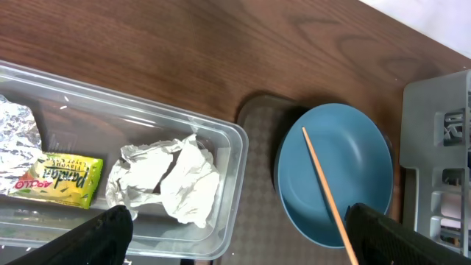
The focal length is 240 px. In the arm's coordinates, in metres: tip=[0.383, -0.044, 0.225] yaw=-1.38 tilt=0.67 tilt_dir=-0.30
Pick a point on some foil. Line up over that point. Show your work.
Foil: pixel (20, 137)
Where the gripper would land: (176, 181)
Error right in the picture ~ -0.162 m
Error up in the picture ~ 0.047 m
Picture right, in the arm's axes = (cos(yaw), sin(yaw)) = (cos(-1.38), sin(-1.38)) = (0.190, -0.982)
Picture up, in the arm's axes = (-sin(yaw), cos(yaw)) = (0.982, 0.190)
Move = error right * picture right + error up * picture up = -0.162 * (0.190, -0.982) + 0.047 * (0.982, 0.190) = (0.015, 0.168) m
Target = tip + move = (0.383, -0.044) + (0.015, 0.168) = (0.398, 0.124) m
Distance to move = sqrt(0.015**2 + 0.168**2) = 0.169 m
Lined up before the move (within 0.02 m)? 0.169 >= 0.02, so no
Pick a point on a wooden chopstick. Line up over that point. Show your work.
Wooden chopstick: pixel (337, 219)
Where the gripper would land: (176, 181)
Error right in the picture ~ 0.222 m
Error up in the picture ~ -0.056 m
Picture right, in the arm's axes = (cos(yaw), sin(yaw)) = (cos(-1.38), sin(-1.38)) = (0.190, -0.982)
Picture up, in the arm's axes = (-sin(yaw), cos(yaw)) = (0.982, 0.190)
Move = error right * picture right + error up * picture up = 0.222 * (0.190, -0.982) + (-0.056) * (0.982, 0.190) = (-0.013, -0.229) m
Target = tip + move = (0.383, -0.044) + (-0.013, -0.229) = (0.370, -0.273) m
Distance to move = sqrt((-0.013)**2 + (-0.229)**2) = 0.229 m
Lined up before the move (within 0.02 m)? 0.229 >= 0.02, so no
